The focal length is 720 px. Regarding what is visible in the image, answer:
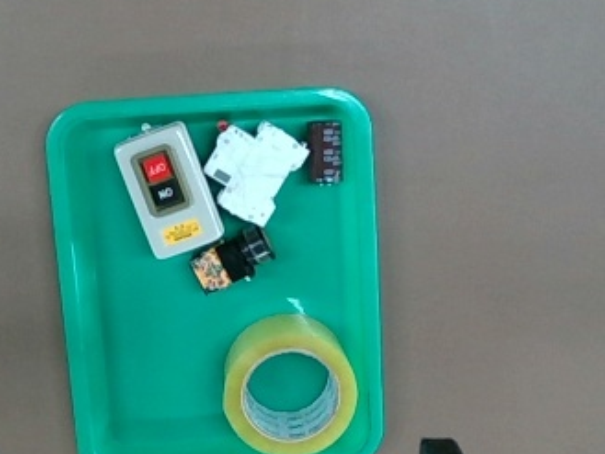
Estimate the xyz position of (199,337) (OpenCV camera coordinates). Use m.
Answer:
(-0.091, 0.096, 0.628)

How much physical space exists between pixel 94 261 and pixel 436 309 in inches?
11.93

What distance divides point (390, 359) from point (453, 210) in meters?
0.14

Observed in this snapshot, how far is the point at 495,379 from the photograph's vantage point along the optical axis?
670 millimetres

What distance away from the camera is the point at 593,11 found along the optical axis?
609mm

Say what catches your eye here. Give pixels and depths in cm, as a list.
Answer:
- green tray [122,363]: 62.5 cm

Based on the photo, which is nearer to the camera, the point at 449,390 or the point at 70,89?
the point at 70,89

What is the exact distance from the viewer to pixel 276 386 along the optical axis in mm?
647

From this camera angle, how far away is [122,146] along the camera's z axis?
538mm

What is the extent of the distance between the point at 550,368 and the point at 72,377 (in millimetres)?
427

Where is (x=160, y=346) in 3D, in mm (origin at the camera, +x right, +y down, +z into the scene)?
(-125, 104, 626)

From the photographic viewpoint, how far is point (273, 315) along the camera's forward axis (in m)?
0.63

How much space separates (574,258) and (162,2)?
0.42 meters

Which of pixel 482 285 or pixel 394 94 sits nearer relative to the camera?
pixel 394 94

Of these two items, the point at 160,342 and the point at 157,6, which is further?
the point at 160,342

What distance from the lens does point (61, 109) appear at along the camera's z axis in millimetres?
574

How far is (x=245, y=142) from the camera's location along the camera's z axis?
565mm

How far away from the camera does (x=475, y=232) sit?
63.8 cm
